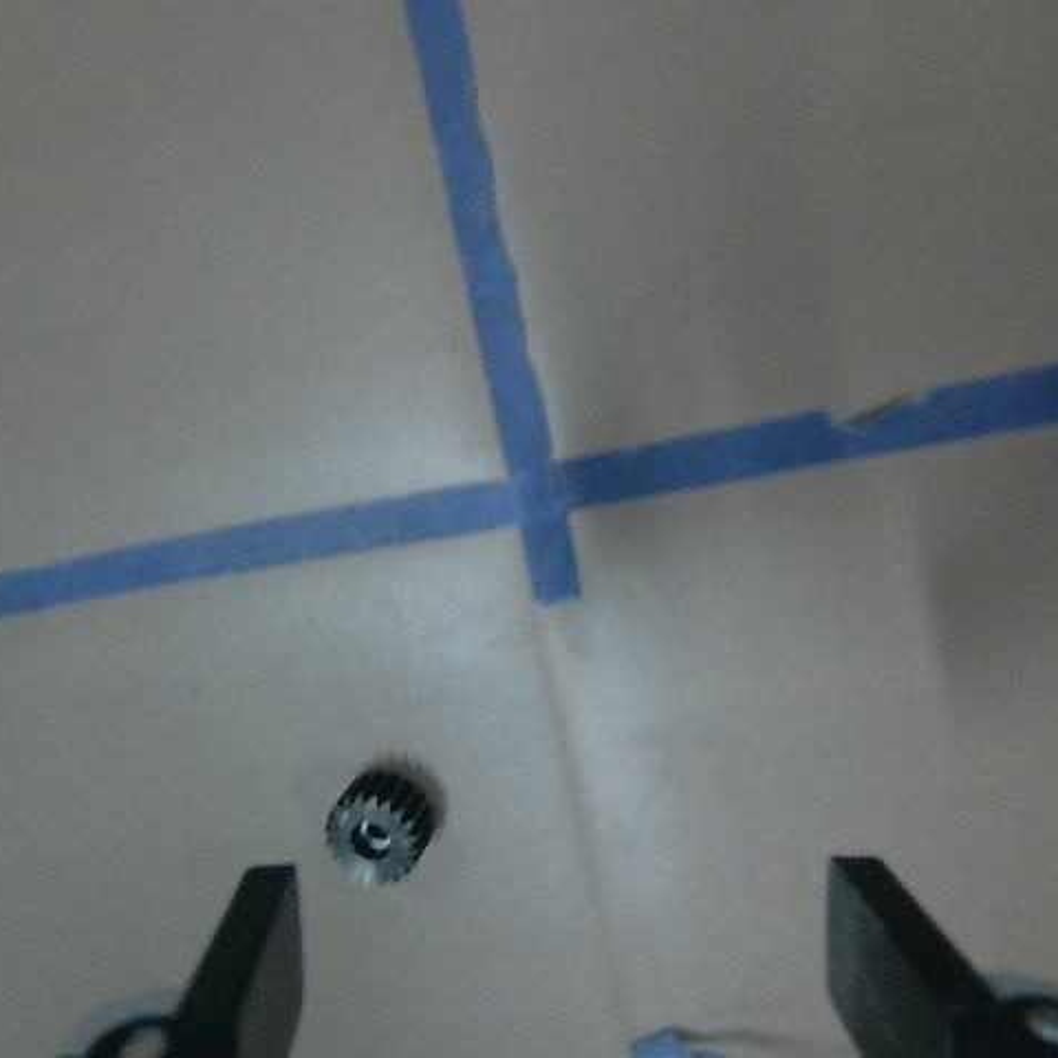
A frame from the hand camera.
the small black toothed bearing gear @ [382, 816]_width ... 0.020 m.
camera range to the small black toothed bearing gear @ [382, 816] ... 0.219 m.
